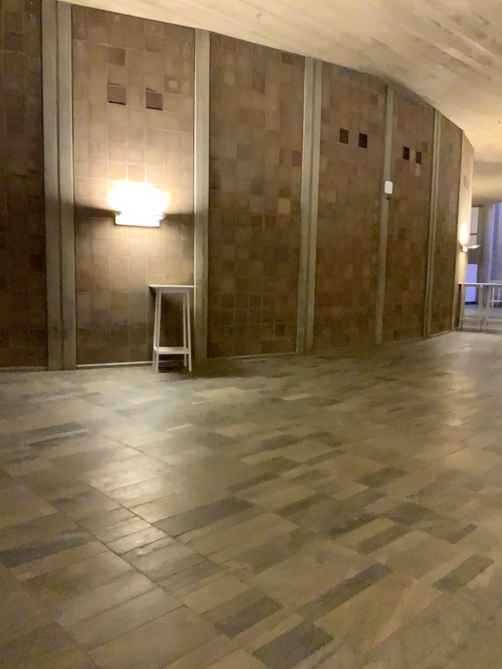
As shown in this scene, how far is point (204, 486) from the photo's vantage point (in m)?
3.60

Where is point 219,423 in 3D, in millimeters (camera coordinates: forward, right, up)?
(4973, -271, -859)

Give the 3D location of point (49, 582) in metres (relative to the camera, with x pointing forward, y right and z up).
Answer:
(2.47, -0.89, -1.13)

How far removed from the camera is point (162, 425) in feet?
15.9

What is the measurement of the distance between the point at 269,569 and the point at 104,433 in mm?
2405

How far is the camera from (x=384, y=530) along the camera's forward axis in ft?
9.90

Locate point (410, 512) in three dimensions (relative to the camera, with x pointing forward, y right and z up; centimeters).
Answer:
(325, 94, -108)

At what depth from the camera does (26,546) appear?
2785mm

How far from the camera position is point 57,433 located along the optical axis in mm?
4578

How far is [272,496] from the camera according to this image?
136 inches

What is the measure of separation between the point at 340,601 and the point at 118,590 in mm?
958

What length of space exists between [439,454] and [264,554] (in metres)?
2.02

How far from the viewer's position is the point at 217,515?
318cm

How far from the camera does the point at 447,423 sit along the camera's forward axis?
196 inches

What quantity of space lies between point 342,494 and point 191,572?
1270 mm

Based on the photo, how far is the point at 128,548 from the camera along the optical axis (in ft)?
9.09
